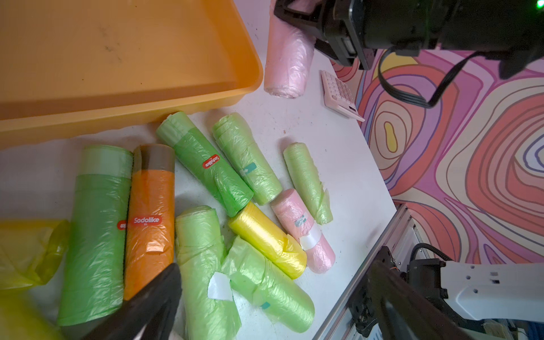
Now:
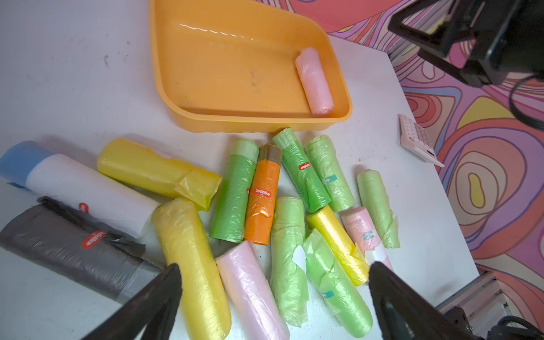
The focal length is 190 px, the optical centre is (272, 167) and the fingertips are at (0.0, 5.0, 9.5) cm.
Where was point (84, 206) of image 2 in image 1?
out of view
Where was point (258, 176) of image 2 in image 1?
[135, 198]
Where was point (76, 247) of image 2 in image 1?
out of view
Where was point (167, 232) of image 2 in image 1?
out of view
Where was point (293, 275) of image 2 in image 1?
[213, 314]
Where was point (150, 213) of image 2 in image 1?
out of view
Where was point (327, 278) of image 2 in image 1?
[260, 291]
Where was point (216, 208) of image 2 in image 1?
[64, 272]
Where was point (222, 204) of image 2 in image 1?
[71, 264]
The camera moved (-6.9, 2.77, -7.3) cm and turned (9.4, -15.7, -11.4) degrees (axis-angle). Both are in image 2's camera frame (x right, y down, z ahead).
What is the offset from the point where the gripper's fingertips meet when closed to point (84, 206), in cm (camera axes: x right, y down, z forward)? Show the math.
In image 1: out of view, so can't triangulate
Depth by eye ≈ 20.5 cm
Right of the camera ≈ -20.4 cm
Down from the camera ≈ 4.0 cm
Offset = (right, down, depth) − fingertips = (-20.4, 4.0, 20.5) − (0.0, 5.0, 9.5) = (-20.4, -1.0, 11.0) cm
Between the fingers? no
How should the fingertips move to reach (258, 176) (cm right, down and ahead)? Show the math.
In image 1: (135, 198)
Lens distortion: small
Without the rotation = (135, 198) rotated by (-9.4, 15.7, 11.4) degrees = (194, 204)
Parallax in x = 194 − 258 = -64 px
Pixels from centre = 194 − 272 = -78 px
Depth = (focal length × move right − pixels from centre × move ahead) ÷ parallax = (190 × (-6.9) − (-78) × (-7.3)) ÷ (-64) = (-1311 − 569.4) ÷ (-64) = -1880.4 ÷ (-64) = 29.4 cm
Right of the camera = (x − centre x) × depth ÷ focal length = (258 − 272) × 29.4 ÷ 190 = -2.2 cm
Down from the camera = (y − centre y) × depth ÷ focal length = (176 − 167) × 29.4 ÷ 190 = 1.4 cm
Offset = (right, down, depth) − fingertips = (-2.2, 1.4, 29.4) − (0.0, 5.0, 9.5) = (-2.2, -3.6, 19.9) cm
Between the fingers? no
